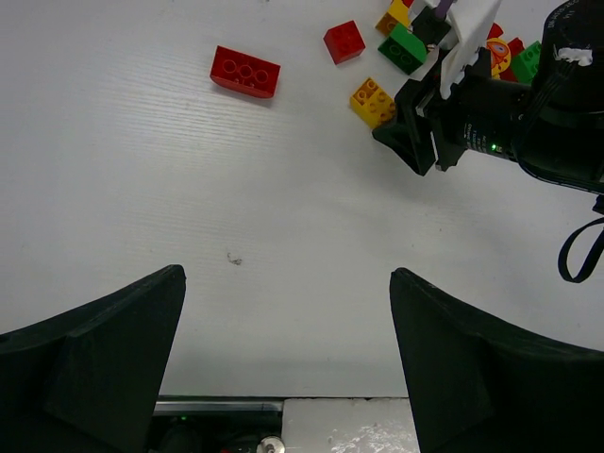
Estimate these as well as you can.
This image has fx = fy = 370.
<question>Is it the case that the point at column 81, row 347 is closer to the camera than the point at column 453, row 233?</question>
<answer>Yes.</answer>
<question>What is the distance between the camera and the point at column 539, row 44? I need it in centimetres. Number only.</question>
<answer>40.0</answer>
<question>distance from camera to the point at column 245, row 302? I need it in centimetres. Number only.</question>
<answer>37.7</answer>
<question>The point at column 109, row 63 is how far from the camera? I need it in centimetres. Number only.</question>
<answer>34.8</answer>
